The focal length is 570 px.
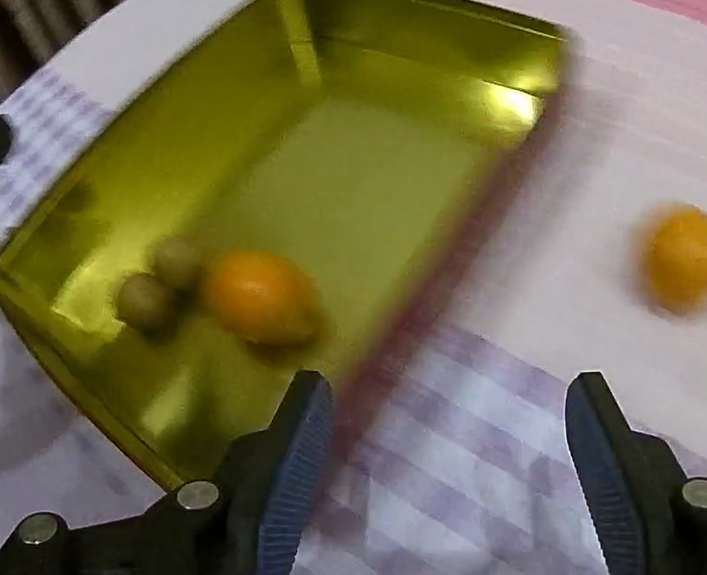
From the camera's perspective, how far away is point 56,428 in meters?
0.23

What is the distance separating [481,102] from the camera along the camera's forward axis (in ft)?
0.86

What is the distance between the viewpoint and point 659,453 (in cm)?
8.2

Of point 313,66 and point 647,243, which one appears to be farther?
point 313,66

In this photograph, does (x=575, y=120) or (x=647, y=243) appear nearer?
(x=647, y=243)

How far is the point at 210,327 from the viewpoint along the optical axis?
23.2cm

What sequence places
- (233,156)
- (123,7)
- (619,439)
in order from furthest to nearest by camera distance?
(123,7) > (233,156) > (619,439)

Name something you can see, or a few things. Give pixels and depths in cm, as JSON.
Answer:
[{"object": "gold metal tray", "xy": [304, 3], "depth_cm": 29.4}]

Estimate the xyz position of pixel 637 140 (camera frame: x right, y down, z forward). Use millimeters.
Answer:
(130, -67, 231)

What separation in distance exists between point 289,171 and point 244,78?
0.245 ft

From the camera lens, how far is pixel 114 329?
0.24m

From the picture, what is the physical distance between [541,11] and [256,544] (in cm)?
32.4

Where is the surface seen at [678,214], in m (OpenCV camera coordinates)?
(0.113, -0.024, 0.174)

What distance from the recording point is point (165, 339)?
235mm

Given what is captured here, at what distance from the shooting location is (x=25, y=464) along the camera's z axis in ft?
0.72

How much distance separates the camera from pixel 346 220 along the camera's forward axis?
9.61 inches

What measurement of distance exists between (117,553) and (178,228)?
0.21m

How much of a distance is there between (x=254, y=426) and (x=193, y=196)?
0.12 metres
